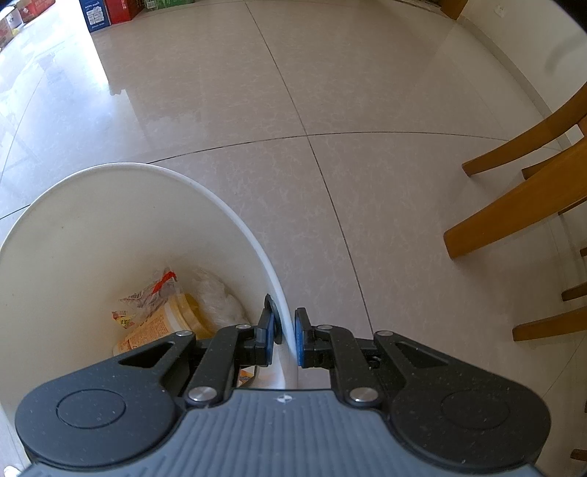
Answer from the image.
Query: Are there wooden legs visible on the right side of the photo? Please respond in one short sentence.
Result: Yes, wooden legs are visible on the right side.
Query: For this image, is the point at x=325, y=265 less than 25 centimetres away from the camera? Return JSON.
Result: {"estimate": false}
Query: Which is closer to the camera if you compare the tiled floor located at x=330, y=91 and the white bin located at x=109, y=205? Return JSON.
Result: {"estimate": "white bin"}
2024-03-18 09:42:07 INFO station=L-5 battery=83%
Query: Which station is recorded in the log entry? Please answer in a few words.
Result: Station L-5
Query: closest to cam between the point at x=161, y=188 and the point at x=158, y=228? Return JSON.
Result: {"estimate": "point at x=161, y=188"}
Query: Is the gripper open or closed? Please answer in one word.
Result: Closed
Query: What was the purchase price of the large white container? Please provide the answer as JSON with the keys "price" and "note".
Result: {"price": null, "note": "The purchase price cannot be determined from the photo."}
